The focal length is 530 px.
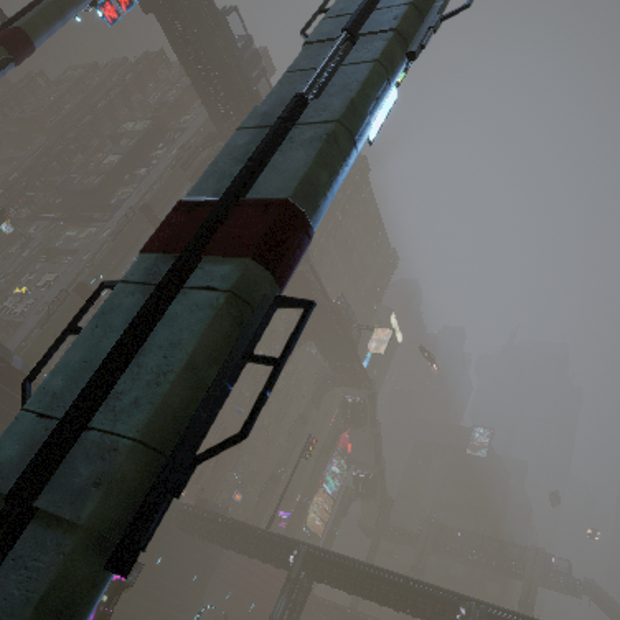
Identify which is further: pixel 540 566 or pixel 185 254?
pixel 540 566

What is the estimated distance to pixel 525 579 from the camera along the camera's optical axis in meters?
70.3

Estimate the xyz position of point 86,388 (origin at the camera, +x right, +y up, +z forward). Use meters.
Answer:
(-2.41, -0.89, 5.96)

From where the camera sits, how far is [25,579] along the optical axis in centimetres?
478

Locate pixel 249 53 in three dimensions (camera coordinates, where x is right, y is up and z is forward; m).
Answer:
(-4.93, 21.94, 49.40)

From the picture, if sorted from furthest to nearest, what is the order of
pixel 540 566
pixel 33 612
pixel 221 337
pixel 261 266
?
pixel 540 566 → pixel 261 266 → pixel 221 337 → pixel 33 612

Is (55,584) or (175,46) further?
(175,46)

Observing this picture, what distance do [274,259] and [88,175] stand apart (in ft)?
184

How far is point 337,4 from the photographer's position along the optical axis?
37.0ft

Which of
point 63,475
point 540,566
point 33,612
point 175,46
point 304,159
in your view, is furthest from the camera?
point 540,566

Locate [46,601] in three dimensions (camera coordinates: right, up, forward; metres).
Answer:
(-2.29, -2.57, 4.60)

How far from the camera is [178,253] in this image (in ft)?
23.9

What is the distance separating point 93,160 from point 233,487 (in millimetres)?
43056

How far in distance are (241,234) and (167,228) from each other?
136cm

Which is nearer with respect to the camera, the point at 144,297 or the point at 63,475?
the point at 63,475

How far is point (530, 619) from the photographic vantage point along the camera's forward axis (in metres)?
30.4

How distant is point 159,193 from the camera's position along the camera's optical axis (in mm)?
48015

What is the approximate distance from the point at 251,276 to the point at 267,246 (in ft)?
1.56

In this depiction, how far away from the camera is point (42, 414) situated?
6149mm

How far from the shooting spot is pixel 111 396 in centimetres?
593

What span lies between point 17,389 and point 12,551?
109 ft

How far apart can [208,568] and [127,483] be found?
2005 inches

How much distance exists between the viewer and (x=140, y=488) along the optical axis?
522 cm
